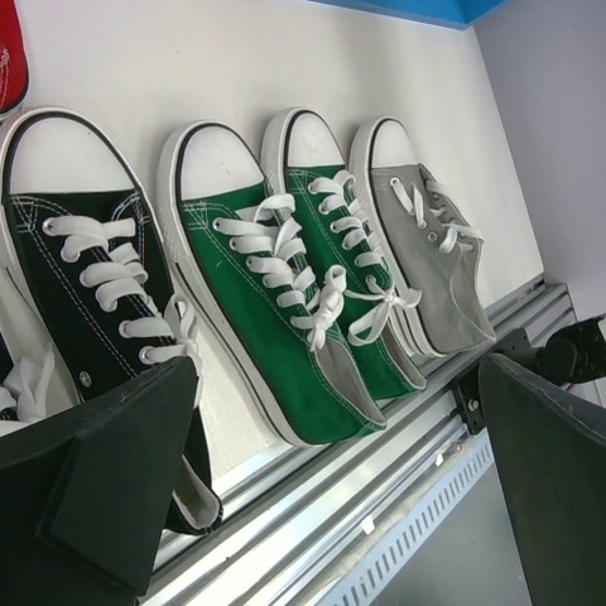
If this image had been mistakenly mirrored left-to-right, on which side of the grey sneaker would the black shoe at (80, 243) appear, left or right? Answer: right
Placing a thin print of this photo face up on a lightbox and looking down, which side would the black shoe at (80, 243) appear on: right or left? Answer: left
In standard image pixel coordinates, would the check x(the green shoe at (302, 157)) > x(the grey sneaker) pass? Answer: no
